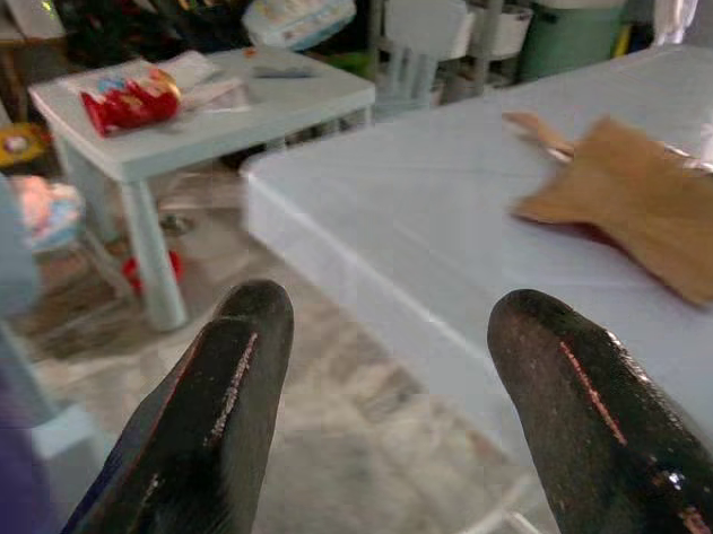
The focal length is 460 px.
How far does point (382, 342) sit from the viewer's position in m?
0.222

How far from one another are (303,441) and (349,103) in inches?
31.70

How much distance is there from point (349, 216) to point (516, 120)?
7.19 inches

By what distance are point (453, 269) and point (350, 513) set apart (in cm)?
75.4

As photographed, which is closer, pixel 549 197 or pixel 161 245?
pixel 549 197

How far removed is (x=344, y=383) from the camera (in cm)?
103.6

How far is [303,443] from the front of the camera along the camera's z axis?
924mm

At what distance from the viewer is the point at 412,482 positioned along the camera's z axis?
878 millimetres

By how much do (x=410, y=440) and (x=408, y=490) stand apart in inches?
3.94

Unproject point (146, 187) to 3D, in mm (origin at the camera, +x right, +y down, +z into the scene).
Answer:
(-414, -156, 904)

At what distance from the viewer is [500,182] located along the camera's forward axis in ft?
0.959

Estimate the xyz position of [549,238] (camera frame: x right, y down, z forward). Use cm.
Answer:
(10.4, -1.5, 24.7)

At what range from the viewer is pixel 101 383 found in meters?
1.003

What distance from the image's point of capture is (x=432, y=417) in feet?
3.225

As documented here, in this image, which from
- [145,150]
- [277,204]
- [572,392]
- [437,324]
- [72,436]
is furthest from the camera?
[145,150]

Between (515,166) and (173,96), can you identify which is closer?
(515,166)

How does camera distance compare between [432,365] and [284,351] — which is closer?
[284,351]

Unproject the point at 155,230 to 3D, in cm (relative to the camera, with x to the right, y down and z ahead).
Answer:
(-42.0, -7.6, 95.9)

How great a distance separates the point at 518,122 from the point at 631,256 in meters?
0.163

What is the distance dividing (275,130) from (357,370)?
0.575 m

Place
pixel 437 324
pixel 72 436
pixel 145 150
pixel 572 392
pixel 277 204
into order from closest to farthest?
1. pixel 572 392
2. pixel 437 324
3. pixel 277 204
4. pixel 72 436
5. pixel 145 150

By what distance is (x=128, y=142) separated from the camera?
34.97 inches

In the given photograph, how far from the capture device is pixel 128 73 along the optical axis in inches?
45.58
